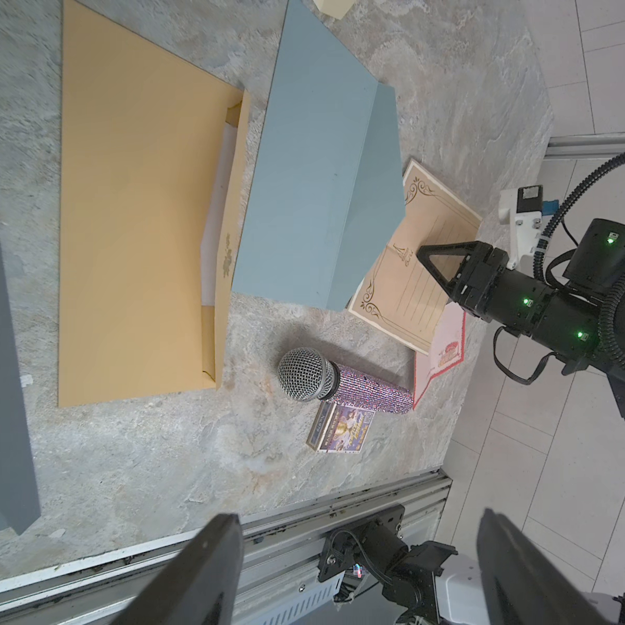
Q: Which gripper-frame move puts the fingers right at the light blue envelope @ (326,200)?
A. 1.4 inches to the right, 1.5 inches down, 11.5 inches forward B. 1.4 inches to the left, 1.5 inches up, 11.5 inches forward C. 1.4 inches to the left, 1.5 inches down, 11.5 inches forward D. 1.4 inches to the right, 1.5 inches up, 11.5 inches forward
A: B.
